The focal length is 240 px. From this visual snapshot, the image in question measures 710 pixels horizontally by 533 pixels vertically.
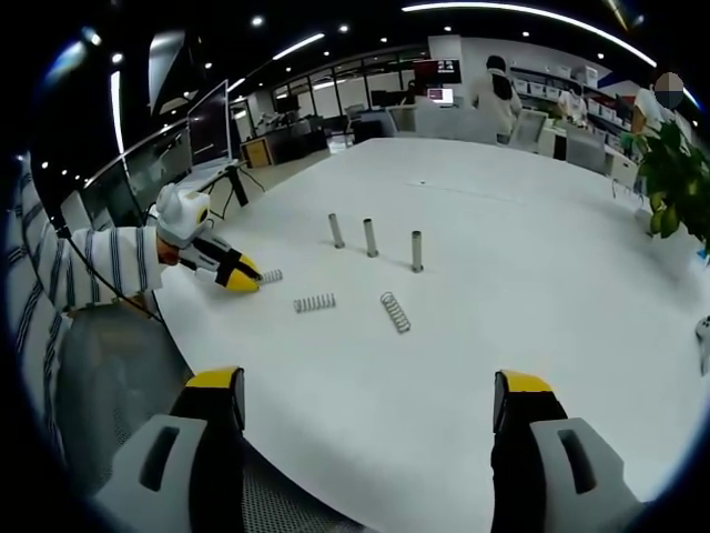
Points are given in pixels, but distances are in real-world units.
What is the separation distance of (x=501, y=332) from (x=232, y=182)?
0.859m

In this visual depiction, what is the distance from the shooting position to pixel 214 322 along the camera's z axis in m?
0.291

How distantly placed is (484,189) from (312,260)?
0.418 metres

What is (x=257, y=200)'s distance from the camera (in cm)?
65.4

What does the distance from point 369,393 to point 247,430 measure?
132 mm

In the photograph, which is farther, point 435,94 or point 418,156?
point 435,94

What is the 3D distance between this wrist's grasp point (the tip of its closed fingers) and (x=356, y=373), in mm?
97

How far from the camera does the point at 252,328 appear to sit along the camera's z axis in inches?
10.84

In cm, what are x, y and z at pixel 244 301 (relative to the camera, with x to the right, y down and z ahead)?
(-17.9, 4.5, 31.6)

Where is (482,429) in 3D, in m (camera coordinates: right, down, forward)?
(0.100, 0.135, 0.149)

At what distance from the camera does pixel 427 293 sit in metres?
0.277

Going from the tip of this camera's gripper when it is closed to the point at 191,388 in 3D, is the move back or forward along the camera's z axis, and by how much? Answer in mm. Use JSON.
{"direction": "back", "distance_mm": 72}

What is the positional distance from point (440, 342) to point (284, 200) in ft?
1.791

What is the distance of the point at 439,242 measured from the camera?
0.348 meters

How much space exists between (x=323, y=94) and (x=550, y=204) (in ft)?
20.351

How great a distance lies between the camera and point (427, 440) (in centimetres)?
15.4

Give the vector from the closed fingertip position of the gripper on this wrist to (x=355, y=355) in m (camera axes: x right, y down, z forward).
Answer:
(-0.013, 0.025, 0.104)

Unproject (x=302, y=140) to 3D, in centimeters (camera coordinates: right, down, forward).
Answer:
(-137.2, -287.9, 447.3)

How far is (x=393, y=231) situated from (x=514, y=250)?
0.663ft

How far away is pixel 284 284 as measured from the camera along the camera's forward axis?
1.082ft

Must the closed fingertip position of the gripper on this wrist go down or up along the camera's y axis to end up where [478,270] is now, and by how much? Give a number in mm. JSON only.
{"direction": "up", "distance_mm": 63}

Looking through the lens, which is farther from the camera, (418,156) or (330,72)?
(330,72)

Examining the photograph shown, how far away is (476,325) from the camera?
0.230 metres

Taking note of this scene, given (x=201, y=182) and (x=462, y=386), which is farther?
(x=201, y=182)

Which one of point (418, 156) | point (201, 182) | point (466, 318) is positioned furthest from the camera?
point (418, 156)

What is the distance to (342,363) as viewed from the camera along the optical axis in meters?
0.225

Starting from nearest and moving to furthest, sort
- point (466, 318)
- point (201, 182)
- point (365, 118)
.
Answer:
point (466, 318) → point (201, 182) → point (365, 118)
